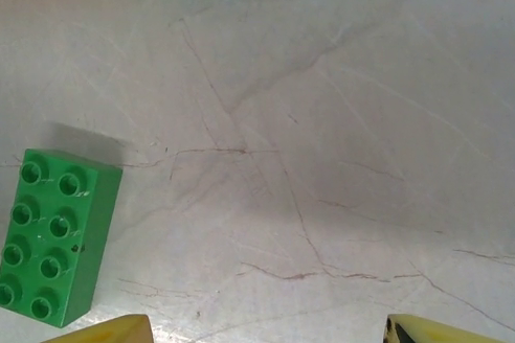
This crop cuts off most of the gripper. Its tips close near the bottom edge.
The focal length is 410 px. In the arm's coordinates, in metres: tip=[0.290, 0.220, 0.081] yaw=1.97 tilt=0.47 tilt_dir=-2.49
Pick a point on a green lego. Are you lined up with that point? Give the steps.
Green lego: at (67, 192)
Where the gripper would land: (289, 270)
Error right in the image ≈ -0.080 m
Error up in the image ≈ 0.032 m
Image right, in the arm's axes = (cos(yaw), sin(yaw)) = (cos(1.97), sin(1.97)) = (-0.389, 0.921)
Image up, in the arm's axes = (-sin(yaw), cos(yaw)) = (-0.921, -0.389)
Move = error right · image right + error up · image up = -0.080 · (-0.389, 0.921) + 0.032 · (-0.921, -0.389) = (0.002, -0.086) m
Target = tip + move = (0.290, 0.220) + (0.002, -0.086) = (0.292, 0.134) m
Length of the move = √(0.002² + (-0.086)²) = 0.086 m
Lined up (within 0.02 m)? 0.086 ≥ 0.02, so no
